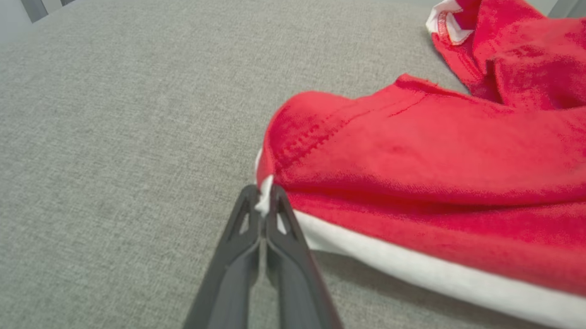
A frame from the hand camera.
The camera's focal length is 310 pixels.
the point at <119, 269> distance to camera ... 10.8cm
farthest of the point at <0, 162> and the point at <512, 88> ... The point at <512, 88>
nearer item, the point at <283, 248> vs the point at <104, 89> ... The point at <283, 248>
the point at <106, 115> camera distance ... 15.9cm
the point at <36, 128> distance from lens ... 14.8cm
